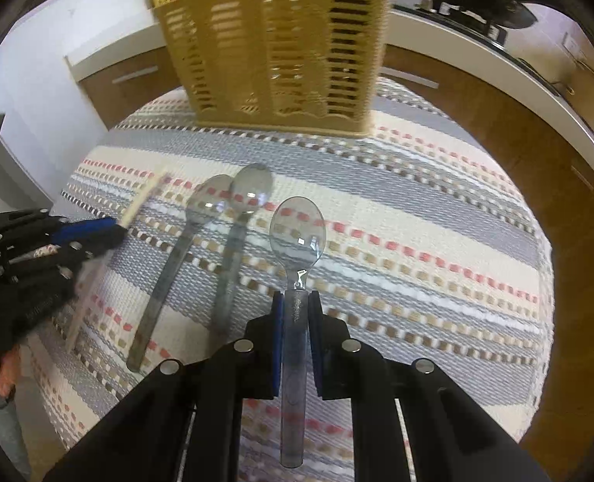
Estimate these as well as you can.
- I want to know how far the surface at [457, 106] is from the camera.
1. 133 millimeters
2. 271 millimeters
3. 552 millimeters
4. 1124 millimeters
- 2
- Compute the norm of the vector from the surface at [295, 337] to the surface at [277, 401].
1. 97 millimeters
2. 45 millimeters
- 2
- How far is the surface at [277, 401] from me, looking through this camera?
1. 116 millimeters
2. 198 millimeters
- 1
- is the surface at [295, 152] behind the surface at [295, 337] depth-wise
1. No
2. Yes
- 2
